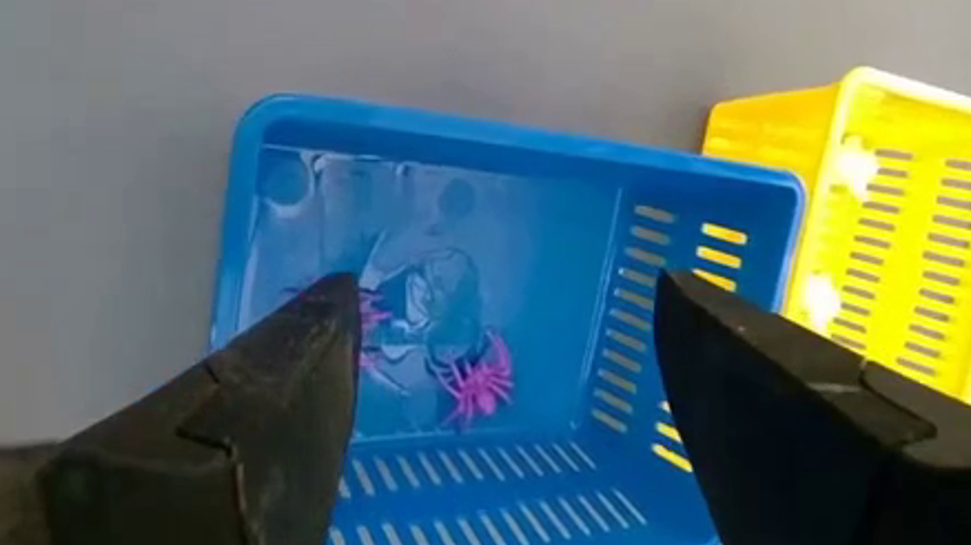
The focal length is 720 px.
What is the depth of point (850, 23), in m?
0.276
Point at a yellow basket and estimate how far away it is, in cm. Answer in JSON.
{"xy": [912, 156], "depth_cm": 27.5}
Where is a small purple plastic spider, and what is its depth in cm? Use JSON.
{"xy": [477, 382], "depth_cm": 22.1}
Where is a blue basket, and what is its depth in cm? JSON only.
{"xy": [508, 229], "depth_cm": 22.1}
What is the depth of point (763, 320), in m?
0.086
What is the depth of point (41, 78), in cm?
15.9
